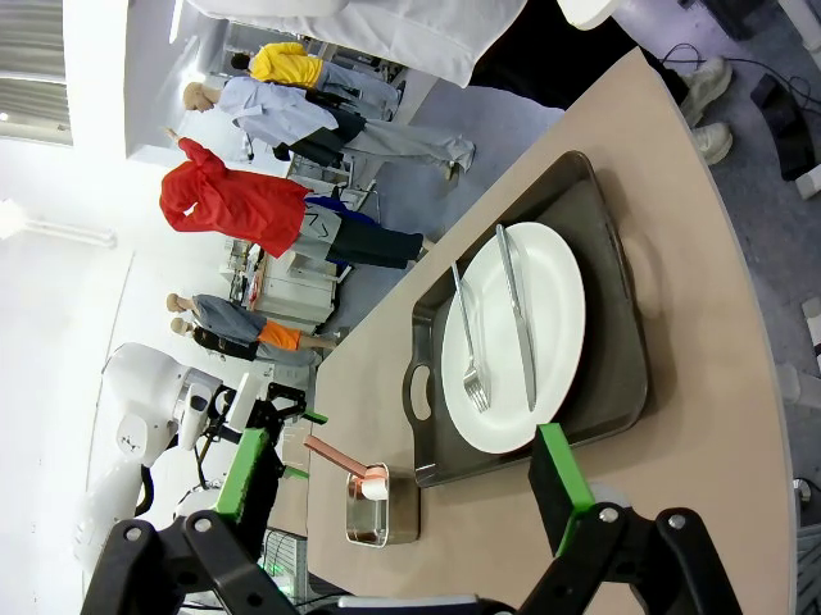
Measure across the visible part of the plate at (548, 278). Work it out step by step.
True size ≈ 25.4 cm
Edge pixels: (488, 451), (538, 223)
Apparent size = √((538 − 488)² + (451 − 223)²) = 233 px
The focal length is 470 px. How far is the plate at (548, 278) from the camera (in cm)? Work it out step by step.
Distance from the camera = focal length × true size ÷ apparent size = 470 × 25.4 ÷ 233 = 51.2 cm
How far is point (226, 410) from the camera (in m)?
0.588
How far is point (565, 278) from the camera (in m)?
0.435
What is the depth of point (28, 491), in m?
3.265
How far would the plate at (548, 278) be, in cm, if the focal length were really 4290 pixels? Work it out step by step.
Distance from the camera = focal length × true size ÷ apparent size = 4290 × 25.4 ÷ 233 = 467.7 cm
